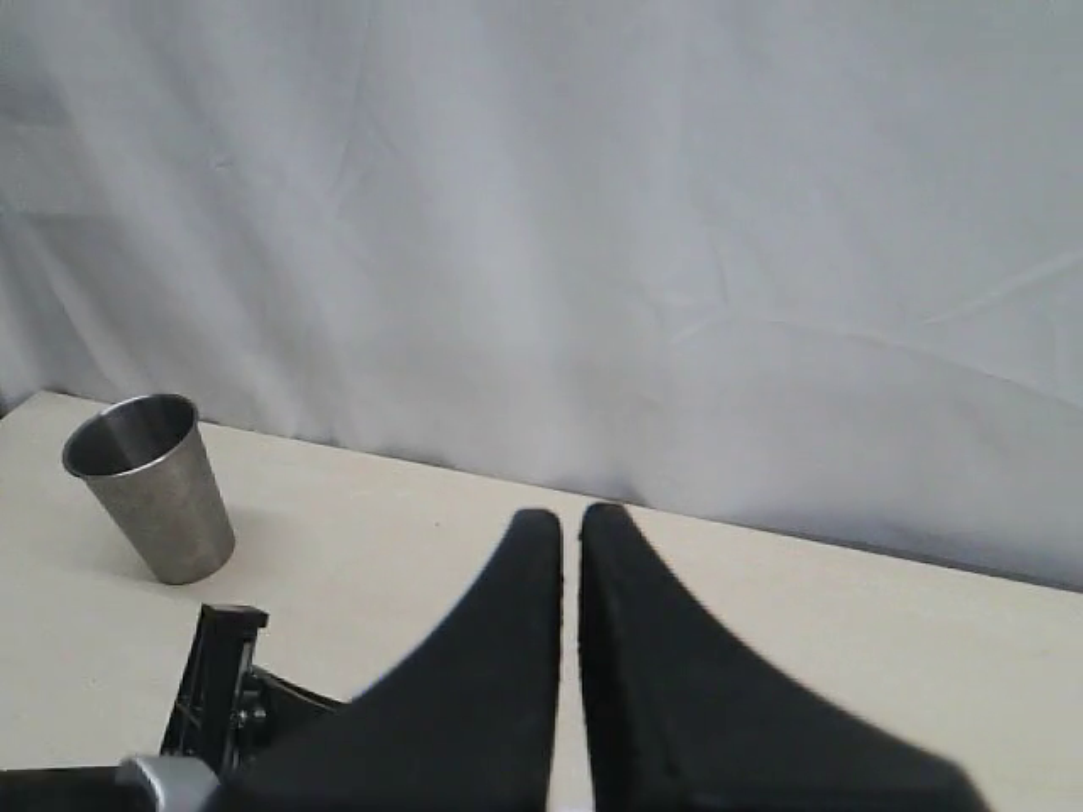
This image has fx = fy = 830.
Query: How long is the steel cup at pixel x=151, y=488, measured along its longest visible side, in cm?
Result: Somewhere around 13.8 cm.
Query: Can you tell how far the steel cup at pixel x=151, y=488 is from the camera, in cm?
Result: It's roughly 55.9 cm from the lens.
